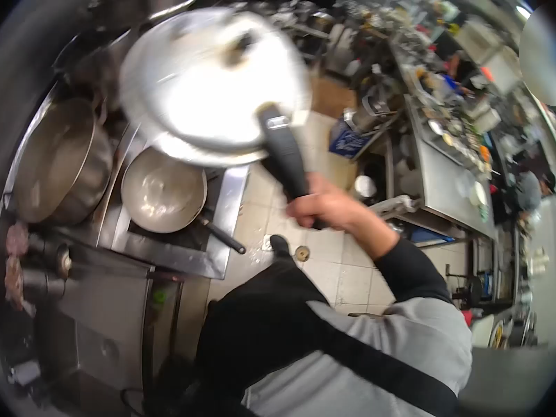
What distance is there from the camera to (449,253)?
1.686 m

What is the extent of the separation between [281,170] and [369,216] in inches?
5.93

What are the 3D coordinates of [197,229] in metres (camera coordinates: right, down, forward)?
(-0.259, 0.067, 0.656)

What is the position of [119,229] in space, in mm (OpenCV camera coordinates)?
(-561, 72, 609)

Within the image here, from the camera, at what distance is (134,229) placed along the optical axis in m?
0.632

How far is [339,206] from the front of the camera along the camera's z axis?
287 mm

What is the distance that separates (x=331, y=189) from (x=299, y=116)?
0.119 m

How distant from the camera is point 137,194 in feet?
2.060

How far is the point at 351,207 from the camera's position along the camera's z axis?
29.7cm

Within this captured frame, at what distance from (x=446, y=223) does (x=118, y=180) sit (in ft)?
5.394

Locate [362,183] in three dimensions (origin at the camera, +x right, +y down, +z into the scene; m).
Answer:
(0.613, -0.184, 1.461)

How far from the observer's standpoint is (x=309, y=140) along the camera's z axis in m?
1.581

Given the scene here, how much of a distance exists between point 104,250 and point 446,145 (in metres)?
1.588

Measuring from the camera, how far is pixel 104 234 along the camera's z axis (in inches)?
21.19

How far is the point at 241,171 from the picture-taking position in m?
0.740

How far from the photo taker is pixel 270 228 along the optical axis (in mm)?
1495
